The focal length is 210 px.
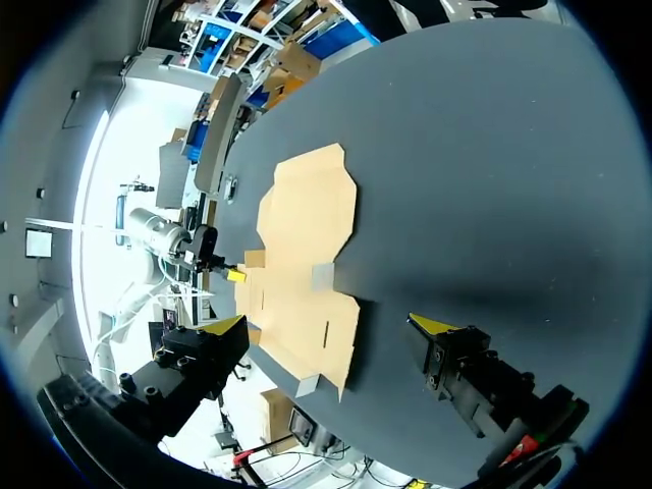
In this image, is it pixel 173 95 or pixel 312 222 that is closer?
pixel 312 222

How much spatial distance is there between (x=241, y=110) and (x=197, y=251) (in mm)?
3049

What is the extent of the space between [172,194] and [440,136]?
3319mm

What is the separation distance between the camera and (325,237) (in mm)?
312

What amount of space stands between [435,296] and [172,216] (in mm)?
3466

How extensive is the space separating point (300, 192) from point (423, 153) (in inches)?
8.84

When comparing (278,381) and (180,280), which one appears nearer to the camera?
(278,381)

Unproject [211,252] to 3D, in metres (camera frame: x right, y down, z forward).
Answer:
(-0.281, 0.018, 0.463)

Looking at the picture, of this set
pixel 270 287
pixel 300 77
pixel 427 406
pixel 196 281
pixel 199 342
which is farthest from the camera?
pixel 300 77

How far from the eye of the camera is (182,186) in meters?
2.497

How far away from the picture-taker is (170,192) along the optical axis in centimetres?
242.3

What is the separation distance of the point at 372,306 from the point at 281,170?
1.073 feet

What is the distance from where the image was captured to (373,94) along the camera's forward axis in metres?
0.268

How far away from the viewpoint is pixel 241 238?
0.547 meters

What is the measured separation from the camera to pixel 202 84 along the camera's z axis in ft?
7.510

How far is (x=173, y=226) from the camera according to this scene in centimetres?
45.2

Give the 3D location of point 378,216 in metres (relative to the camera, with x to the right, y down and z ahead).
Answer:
(0.060, -0.034, 0.251)

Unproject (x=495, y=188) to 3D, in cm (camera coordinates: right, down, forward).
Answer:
(15.9, -5.3, 15.3)

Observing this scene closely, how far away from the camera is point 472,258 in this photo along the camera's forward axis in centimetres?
16.8

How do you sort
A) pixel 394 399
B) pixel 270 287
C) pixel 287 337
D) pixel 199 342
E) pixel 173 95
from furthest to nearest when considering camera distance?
1. pixel 173 95
2. pixel 270 287
3. pixel 287 337
4. pixel 394 399
5. pixel 199 342

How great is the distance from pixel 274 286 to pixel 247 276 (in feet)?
0.389

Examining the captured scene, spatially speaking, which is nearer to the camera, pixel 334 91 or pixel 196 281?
pixel 334 91

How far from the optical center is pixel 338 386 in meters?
0.258
